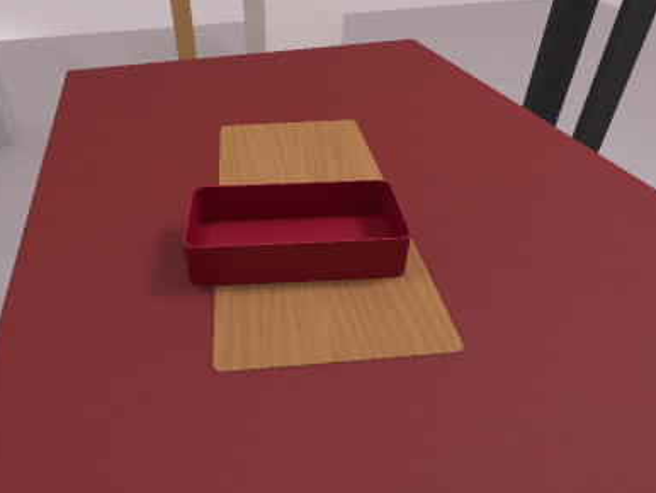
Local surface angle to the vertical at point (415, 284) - 90°
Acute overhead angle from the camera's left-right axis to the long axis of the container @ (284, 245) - 7°
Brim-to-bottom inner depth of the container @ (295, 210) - 4.7 cm
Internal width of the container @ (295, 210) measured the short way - 10.3 cm
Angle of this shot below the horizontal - 39°
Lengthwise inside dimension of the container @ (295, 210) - 21.5 cm
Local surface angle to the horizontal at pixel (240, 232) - 0°
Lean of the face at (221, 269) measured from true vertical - 0°
